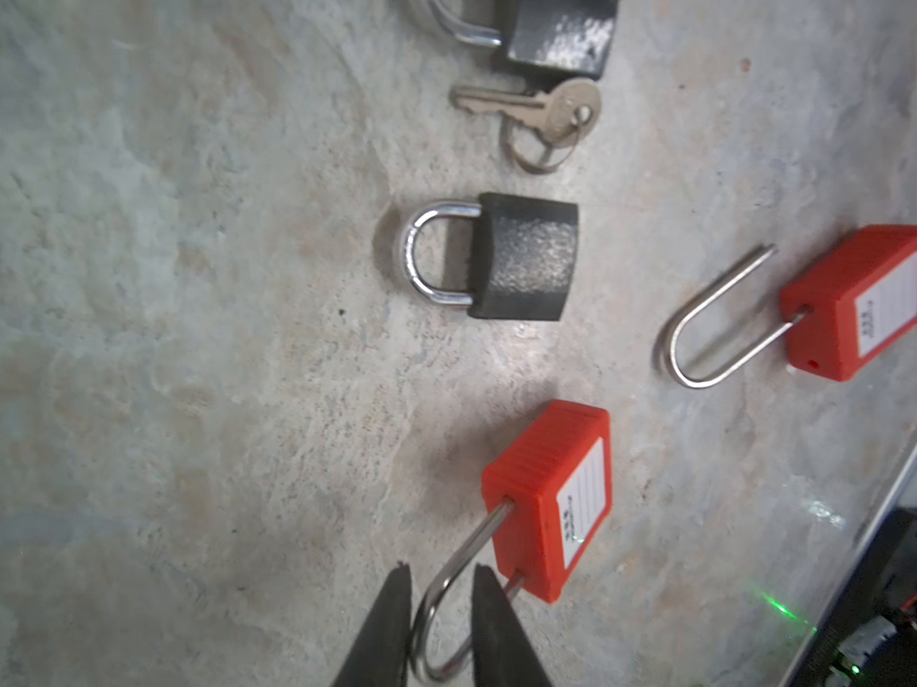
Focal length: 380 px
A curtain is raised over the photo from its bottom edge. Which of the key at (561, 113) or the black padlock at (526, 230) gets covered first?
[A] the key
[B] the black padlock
B
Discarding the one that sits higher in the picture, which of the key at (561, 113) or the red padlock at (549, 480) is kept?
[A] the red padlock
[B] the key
A
